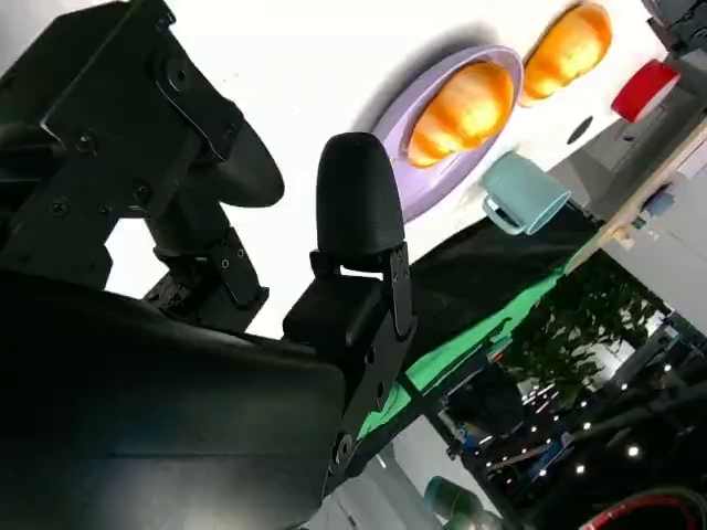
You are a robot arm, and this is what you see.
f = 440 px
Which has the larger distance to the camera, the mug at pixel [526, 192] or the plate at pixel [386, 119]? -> The mug sits farther back.
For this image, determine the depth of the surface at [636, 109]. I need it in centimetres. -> 71.0 centimetres.
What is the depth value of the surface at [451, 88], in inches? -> Looks like 13.5 inches.
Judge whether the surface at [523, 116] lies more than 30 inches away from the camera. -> No.
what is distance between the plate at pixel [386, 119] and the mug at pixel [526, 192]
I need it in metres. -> About 0.316 metres apart.
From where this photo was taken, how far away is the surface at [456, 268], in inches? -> The surface at [456, 268] sits about 41.0 inches away.
